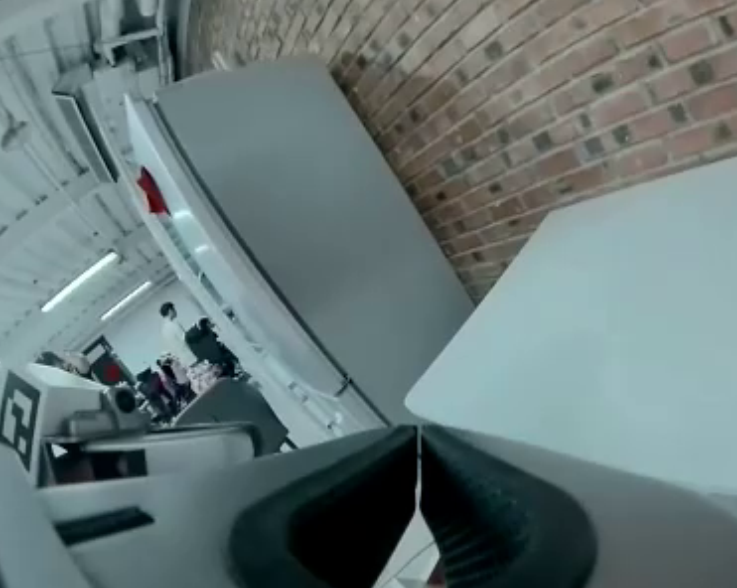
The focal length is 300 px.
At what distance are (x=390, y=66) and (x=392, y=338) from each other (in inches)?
30.14

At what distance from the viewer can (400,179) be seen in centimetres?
96.9

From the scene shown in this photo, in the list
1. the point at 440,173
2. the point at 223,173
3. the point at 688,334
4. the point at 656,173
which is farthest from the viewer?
the point at 440,173

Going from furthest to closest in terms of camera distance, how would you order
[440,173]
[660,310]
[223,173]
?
[440,173], [223,173], [660,310]

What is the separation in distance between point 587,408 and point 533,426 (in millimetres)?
54

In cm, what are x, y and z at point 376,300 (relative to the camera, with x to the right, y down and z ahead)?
(2.1, 1.9, 80.4)

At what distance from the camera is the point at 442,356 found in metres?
0.450

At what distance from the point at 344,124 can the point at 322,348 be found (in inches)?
24.79

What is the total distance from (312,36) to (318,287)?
847 mm

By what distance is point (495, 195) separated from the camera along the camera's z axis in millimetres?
747

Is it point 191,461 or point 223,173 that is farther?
point 223,173

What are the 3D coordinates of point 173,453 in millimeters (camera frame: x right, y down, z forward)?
(-111, 89, 148)

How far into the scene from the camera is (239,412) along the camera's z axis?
1181 mm

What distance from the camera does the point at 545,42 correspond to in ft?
1.400

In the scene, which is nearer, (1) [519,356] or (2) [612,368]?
(2) [612,368]

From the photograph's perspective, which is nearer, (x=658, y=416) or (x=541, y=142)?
(x=658, y=416)

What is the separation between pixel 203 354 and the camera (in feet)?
12.963

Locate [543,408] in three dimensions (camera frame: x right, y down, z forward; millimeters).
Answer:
(169, 116, 257)

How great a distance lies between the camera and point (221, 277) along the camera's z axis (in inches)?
30.65

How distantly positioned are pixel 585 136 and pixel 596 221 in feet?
0.659

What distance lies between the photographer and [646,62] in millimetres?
315

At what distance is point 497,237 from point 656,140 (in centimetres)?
49.7

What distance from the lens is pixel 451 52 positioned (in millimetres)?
580
